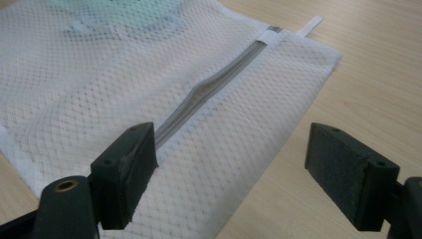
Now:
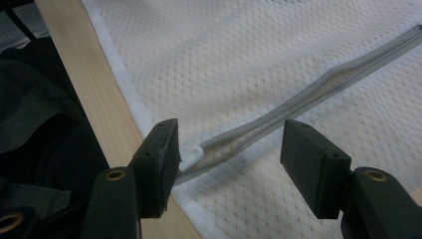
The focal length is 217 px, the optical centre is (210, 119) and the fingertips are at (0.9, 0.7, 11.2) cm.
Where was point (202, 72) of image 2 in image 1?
[86, 115]
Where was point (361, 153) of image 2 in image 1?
[225, 146]
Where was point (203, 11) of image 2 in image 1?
[83, 61]
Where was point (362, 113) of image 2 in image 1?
[223, 115]
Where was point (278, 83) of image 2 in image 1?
[154, 108]
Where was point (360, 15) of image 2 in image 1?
[216, 40]
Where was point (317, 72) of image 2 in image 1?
[185, 91]
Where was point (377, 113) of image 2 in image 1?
[234, 112]
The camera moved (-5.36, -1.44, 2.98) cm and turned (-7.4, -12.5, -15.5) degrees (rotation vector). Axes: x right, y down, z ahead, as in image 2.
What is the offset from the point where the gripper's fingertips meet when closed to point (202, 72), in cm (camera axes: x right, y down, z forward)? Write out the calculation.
Match in image 1: (86, 115)
Lens distortion: small
With the camera's turn undone = (86, 115) rotated by (7.4, 12.5, 15.5) degrees = (149, 64)
Parallax in x = 149 − 202 = -53 px
Pixels from centre = 149 − 210 = -61 px
Depth = (focal length × move right − pixels from centre × move ahead) / parallax = (217 × (-5.36) − (-61) × 2.98) / (-53) = (-1163.12 − (-181.78)) / (-53) = -981.34 / (-53) = 18.5 cm
Right of the camera = (x − centre x) × depth / focal length = (202 − 210) × 18.5 / 217 = -0.7 cm
Down from the camera = (y − centre y) × depth / focal length = (72 − 119) × 18.5 / 217 = -4.0 cm
Offset = (right, down, depth) − fingertips = (-0.7, -4.0, 18.5) − (0.9, 0.7, 11.2) = (-1.6, -4.7, 7.3) cm
Between the fingers? no
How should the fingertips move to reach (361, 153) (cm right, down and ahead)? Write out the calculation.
Match in image 1: (225, 146)
Lens distortion: small
With the camera's turn undone = (225, 146) rotated by (7.4, 12.5, 15.5) degrees = (269, 128)
Parallax in x = 269 − 361 = -92 px
Pixels from centre = 269 − 210 = 59 px
Depth = (focal length × move right − pixels from centre × move ahead) / parallax = (217 × (-5.36) − 59 × 2.98) / (-92) = (-1163.12 − 175.82) / (-92) = -1338.94 / (-92) = 14.6 cm
Right of the camera ≈ 10.3 cm
Down from the camera ≈ 2.4 cm
Offset = (right, down, depth) − fingertips = (10.3, 2.4, 14.6) − (0.9, 0.7, 11.2) = (9.4, 1.7, 3.4) cm
Between the fingers? no
